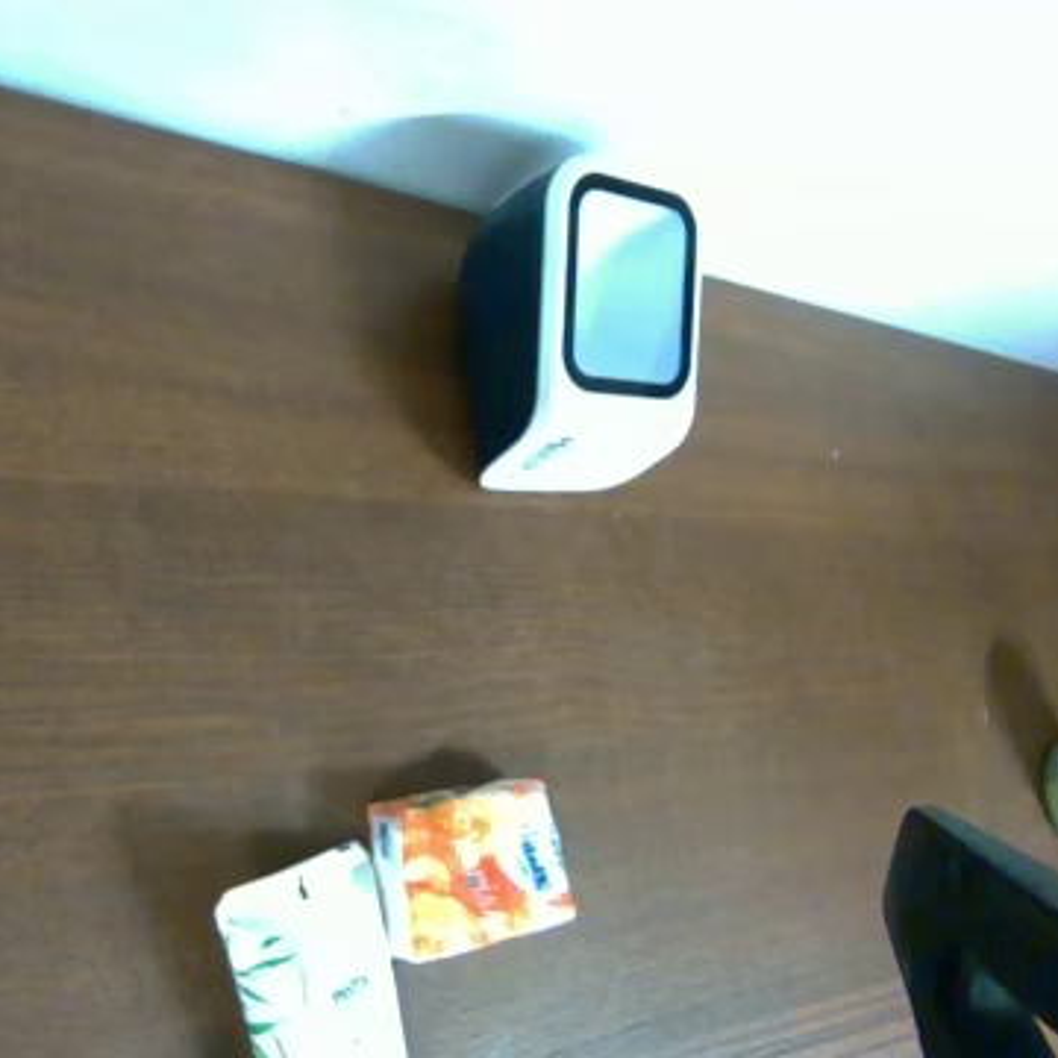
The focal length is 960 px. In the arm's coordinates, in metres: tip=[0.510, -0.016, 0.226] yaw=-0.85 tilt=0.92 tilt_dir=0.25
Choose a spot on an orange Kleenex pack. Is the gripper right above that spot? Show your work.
Orange Kleenex pack: at (468, 850)
Going straight down, the gripper lands at: (12, 856)
Offset right in the image ≈ 0.151 m
Offset up in the image ≈ 0.004 m
Image right, in the arm's axes = (cos(yaw), sin(yaw)) = (cos(-0.85), sin(-0.85)) = (0.660, -0.751)
Image up, in the arm's axes = (-sin(yaw), cos(yaw)) = (0.751, 0.660)
Move = offset right × image right + offset up × image up = 0.151 × (0.660, -0.751) + 0.004 × (0.751, 0.660) = (0.103, -0.111) m
New position = tip + move = (0.510, -0.016) + (0.103, -0.111) = (0.613, -0.127) m
Distance to move = √(0.103² + (-0.111)²) = 0.151 m
Lined up (within 0.02 m)? 0.151 ≥ 0.02, so no
